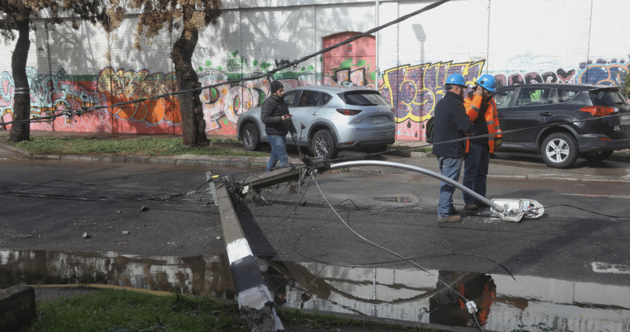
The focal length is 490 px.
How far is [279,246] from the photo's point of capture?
18.5 feet

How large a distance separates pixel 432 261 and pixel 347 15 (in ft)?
42.6

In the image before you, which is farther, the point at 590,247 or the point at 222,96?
the point at 222,96

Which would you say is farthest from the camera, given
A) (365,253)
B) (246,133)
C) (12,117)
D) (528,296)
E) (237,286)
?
(12,117)

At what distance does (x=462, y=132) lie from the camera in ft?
20.6

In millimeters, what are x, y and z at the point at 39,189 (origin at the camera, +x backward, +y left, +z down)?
(-8750, 4871, 418)

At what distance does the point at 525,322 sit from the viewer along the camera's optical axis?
378cm

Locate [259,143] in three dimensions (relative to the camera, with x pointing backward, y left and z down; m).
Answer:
(-13.56, 1.53, -0.61)

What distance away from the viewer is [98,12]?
52.2 ft

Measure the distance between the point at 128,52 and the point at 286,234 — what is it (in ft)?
50.2

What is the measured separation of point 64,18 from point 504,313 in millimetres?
19930

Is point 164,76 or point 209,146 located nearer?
point 209,146

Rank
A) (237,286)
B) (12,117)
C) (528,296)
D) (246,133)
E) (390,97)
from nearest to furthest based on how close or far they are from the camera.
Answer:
(237,286) < (528,296) < (246,133) < (390,97) < (12,117)

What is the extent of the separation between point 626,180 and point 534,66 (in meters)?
6.58

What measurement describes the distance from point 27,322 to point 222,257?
7.03 ft

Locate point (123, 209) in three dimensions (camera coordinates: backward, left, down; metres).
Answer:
(-7.37, 2.85, 0.64)

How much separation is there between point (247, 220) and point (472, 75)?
11.3m

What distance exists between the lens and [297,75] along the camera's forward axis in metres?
17.4

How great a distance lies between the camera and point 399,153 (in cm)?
1301

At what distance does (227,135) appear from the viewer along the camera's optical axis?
18234 mm

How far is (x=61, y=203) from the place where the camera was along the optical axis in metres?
7.74

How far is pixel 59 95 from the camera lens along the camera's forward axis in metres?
20.1

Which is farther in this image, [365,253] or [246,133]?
[246,133]
